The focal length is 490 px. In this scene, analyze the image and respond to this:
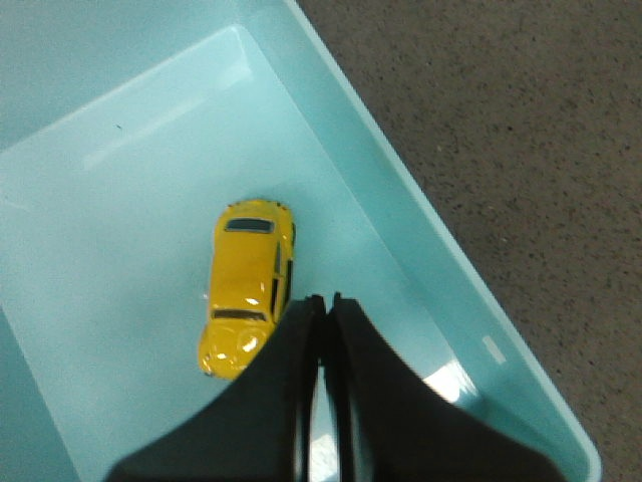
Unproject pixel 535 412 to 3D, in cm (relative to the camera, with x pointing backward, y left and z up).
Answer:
(-21.6, -9.3, -8.4)

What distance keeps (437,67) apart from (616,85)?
11.3 centimetres

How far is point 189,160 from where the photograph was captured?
31.7 centimetres

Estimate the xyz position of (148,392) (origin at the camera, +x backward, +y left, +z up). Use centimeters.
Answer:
(-28.9, 10.1, -10.1)

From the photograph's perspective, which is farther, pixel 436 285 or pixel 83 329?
pixel 83 329

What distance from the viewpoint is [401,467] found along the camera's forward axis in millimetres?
58

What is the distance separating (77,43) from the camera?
0.27 metres

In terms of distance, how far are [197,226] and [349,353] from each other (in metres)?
0.23

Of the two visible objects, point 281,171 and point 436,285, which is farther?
point 281,171

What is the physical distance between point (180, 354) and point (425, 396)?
0.24 metres

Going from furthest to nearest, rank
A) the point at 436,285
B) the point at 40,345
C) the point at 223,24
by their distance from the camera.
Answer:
the point at 223,24, the point at 40,345, the point at 436,285

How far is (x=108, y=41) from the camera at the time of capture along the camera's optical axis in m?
0.28

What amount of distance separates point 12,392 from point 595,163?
0.36 m

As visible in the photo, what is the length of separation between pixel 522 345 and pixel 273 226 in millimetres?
143

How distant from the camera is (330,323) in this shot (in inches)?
4.71

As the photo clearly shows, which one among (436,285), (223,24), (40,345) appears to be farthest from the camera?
(223,24)

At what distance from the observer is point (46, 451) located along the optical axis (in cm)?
26.5

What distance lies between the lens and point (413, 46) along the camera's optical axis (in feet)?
1.08

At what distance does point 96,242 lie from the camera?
12.14 inches

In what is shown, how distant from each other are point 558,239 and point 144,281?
25.3 centimetres

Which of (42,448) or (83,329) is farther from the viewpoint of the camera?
(83,329)

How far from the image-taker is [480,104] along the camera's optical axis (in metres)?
0.32

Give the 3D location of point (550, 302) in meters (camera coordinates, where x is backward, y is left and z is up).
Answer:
(-0.293, -0.135, -0.050)
